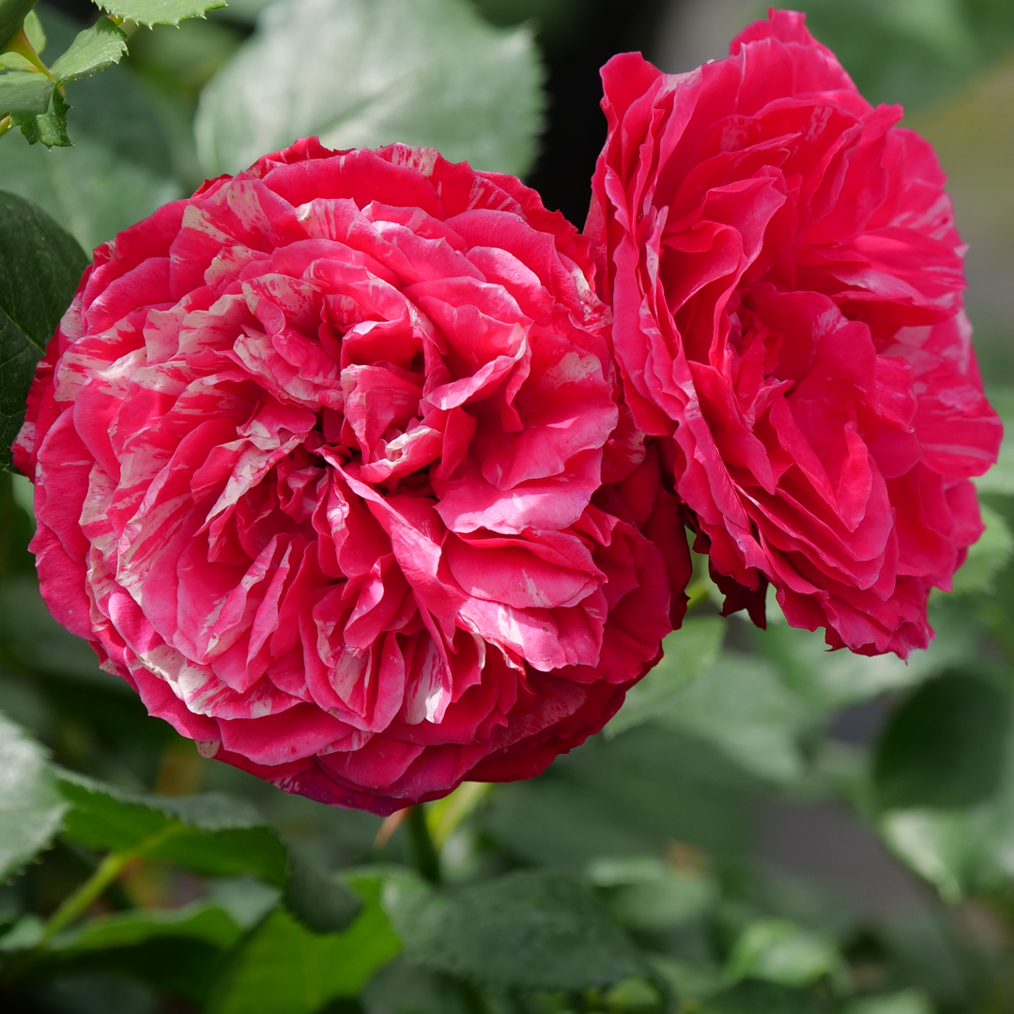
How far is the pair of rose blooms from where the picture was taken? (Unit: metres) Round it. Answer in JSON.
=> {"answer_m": 0.22}
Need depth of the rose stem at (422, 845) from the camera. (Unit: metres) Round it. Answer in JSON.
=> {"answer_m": 0.30}
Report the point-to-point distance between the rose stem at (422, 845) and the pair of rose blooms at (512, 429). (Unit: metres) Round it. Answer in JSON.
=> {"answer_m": 0.10}
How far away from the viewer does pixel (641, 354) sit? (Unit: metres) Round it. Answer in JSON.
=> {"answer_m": 0.22}
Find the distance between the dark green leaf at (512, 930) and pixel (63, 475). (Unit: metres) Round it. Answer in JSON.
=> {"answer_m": 0.11}
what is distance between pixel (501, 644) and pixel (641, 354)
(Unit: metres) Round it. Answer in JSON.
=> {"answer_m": 0.04}
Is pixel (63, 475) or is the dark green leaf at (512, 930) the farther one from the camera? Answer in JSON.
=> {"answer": "dark green leaf at (512, 930)"}
